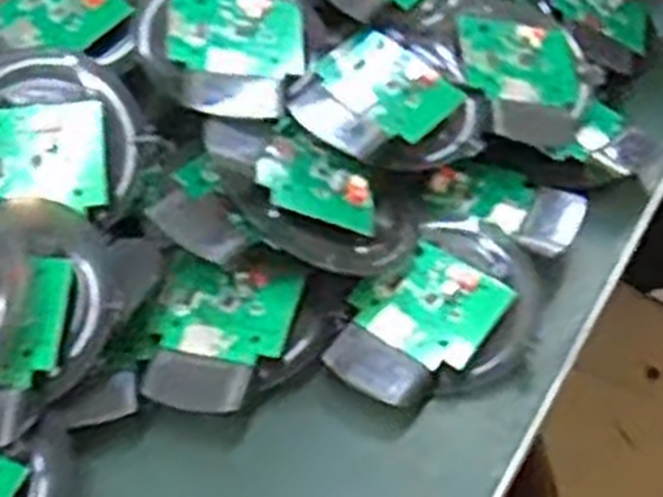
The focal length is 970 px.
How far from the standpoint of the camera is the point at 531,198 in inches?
18.61

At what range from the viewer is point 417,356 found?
0.409 meters

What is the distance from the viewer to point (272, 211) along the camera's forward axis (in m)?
0.400

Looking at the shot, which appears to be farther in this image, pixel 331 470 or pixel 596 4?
pixel 596 4

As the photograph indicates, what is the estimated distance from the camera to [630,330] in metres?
1.347

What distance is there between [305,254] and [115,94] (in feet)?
0.372

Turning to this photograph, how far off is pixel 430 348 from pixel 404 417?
3.2 centimetres

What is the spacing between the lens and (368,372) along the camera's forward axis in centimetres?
40.1

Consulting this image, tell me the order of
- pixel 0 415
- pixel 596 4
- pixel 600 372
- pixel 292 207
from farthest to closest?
pixel 600 372, pixel 596 4, pixel 292 207, pixel 0 415

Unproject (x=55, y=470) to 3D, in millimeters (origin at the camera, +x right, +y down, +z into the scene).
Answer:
(-106, 85, 366)

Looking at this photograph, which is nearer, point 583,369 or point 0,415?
point 0,415

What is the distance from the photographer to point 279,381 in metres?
0.417

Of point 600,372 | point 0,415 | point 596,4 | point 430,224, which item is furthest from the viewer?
point 600,372

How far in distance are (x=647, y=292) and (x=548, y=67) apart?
93.8 centimetres

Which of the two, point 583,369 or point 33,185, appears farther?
point 583,369

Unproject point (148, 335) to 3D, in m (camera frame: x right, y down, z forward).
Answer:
(-0.079, 0.037, 0.411)

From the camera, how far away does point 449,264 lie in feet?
1.417

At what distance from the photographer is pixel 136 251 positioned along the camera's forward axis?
41.6 cm

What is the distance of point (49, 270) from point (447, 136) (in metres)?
0.202

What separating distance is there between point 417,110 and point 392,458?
0.159 metres

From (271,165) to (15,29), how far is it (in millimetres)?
151

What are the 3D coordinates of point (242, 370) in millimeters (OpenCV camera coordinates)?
(-37, 50, 393)

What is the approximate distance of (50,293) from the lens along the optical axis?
1.244 ft
